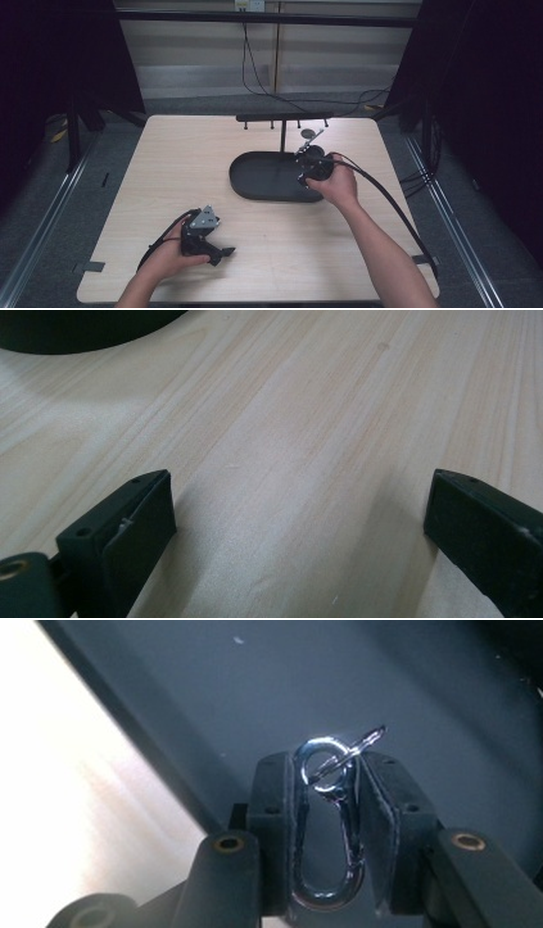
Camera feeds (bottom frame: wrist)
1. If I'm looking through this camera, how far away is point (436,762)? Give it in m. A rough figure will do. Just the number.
0.16
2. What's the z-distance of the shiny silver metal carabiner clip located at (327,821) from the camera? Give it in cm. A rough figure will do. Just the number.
16
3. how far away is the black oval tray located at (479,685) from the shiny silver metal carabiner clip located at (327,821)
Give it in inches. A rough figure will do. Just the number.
4
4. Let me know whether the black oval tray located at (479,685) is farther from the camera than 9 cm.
Yes
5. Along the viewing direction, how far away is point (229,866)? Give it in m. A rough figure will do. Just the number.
0.07
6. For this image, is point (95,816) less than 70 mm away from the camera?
No
